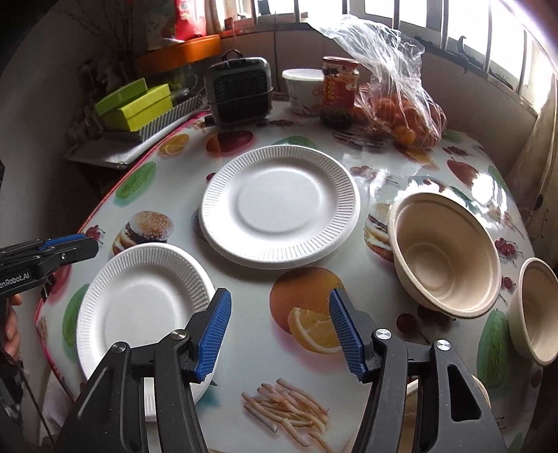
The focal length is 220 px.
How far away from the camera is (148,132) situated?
0.408 meters

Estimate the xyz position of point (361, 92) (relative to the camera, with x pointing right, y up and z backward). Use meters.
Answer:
(0.176, 0.305, -0.353)

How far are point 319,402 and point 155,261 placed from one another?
200 millimetres

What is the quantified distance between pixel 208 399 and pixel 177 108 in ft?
1.986

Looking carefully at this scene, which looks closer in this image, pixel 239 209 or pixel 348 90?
pixel 239 209

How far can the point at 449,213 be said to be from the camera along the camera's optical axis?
17.2 centimetres

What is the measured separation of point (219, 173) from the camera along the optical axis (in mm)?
256

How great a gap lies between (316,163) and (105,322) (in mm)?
314

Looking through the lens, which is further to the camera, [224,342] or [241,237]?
[241,237]

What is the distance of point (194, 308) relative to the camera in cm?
16.6

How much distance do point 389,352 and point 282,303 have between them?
0.118 meters

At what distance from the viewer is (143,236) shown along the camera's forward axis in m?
0.231

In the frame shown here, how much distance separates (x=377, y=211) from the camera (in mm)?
227

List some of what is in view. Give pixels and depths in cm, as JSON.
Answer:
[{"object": "white tub", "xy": [303, 91], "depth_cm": 34.3}, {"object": "white foam plate", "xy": [140, 307], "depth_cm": 17.5}, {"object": "large beige bowl", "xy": [443, 254], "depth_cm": 18.1}, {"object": "red jar", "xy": [340, 91], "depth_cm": 28.9}]

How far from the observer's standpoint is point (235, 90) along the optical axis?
306mm

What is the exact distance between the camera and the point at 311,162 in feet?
0.844

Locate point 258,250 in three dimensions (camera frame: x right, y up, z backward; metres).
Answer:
(-0.018, -0.012, -0.198)

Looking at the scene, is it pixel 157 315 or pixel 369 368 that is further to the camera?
pixel 157 315
